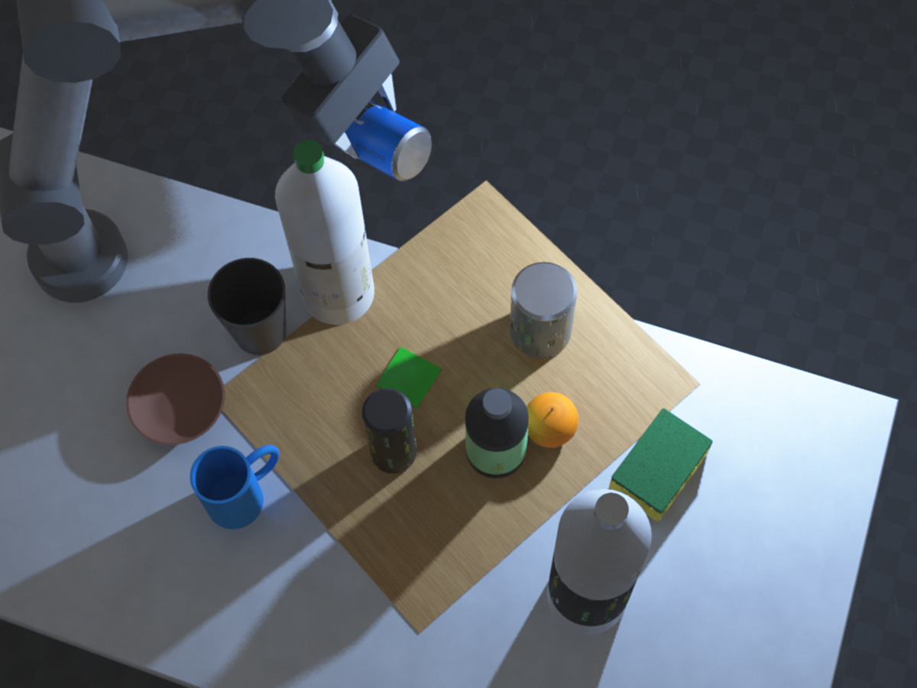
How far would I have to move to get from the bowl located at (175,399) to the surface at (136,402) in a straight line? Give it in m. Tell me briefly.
My estimate is 0.04 metres.
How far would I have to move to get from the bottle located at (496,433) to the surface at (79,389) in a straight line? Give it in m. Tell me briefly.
My estimate is 0.51 metres.
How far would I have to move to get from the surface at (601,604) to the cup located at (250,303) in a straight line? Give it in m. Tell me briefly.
My estimate is 0.57 metres.
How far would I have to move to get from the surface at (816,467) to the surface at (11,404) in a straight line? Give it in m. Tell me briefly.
My estimate is 0.94 metres.
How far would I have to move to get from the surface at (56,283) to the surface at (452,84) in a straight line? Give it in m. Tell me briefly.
My estimate is 1.09 metres.
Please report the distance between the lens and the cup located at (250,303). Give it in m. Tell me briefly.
Somewhere near 1.61 metres.
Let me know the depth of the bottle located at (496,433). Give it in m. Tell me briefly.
I'd say 1.43 metres.
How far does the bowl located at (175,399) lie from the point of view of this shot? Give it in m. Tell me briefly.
Its depth is about 1.57 metres.
